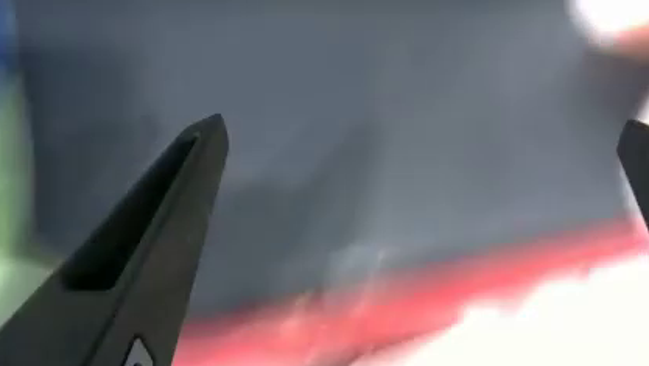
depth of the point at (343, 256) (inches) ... 8.5
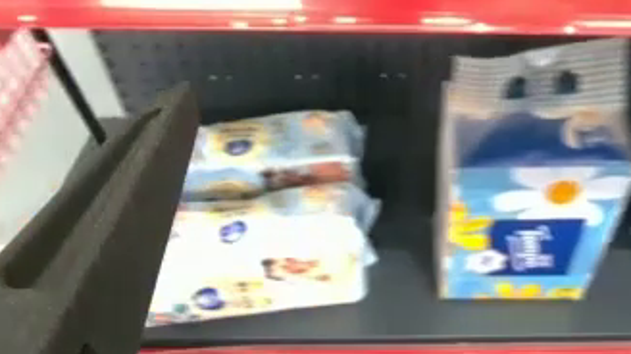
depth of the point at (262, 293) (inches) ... 22.7
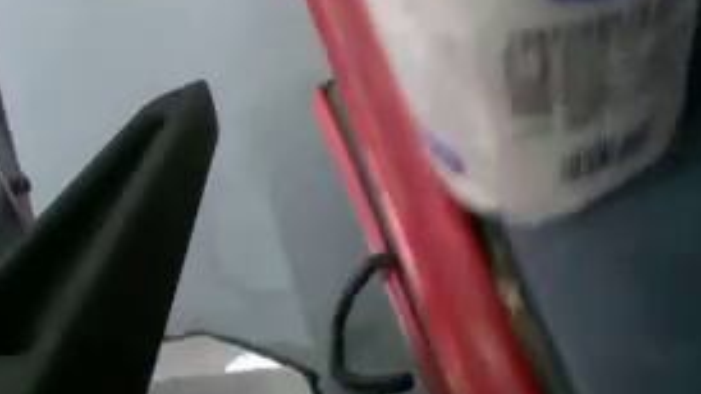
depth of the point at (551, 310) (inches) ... 8.7
